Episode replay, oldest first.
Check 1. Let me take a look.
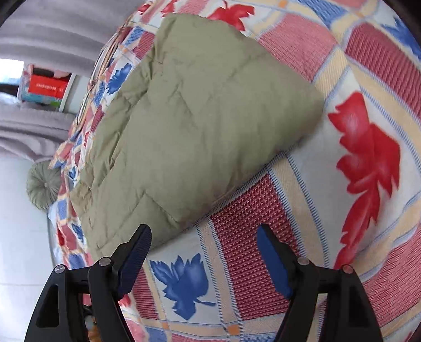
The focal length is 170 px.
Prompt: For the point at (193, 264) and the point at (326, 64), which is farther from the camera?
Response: point at (193, 264)

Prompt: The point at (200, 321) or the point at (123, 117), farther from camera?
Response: point at (123, 117)

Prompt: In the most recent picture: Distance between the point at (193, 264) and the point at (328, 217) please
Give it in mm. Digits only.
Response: 187

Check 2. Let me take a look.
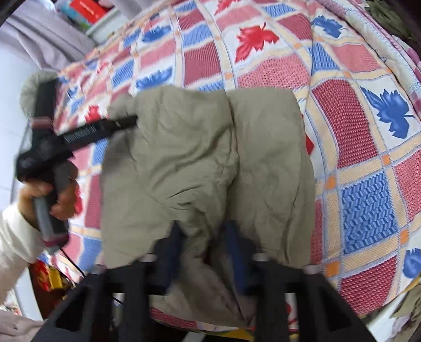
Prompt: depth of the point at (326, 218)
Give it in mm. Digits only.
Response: 184

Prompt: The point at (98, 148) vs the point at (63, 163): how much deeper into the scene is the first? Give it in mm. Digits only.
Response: 270

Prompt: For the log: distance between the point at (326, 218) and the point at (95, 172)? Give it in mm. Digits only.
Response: 526

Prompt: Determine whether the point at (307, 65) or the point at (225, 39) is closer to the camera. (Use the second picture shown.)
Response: point at (307, 65)

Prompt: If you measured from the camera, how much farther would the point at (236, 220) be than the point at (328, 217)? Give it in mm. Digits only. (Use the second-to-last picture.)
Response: 67

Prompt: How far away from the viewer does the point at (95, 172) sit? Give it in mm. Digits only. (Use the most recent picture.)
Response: 400

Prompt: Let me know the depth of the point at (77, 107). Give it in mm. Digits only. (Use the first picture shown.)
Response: 909

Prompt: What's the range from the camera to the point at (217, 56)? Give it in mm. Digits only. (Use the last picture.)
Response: 357

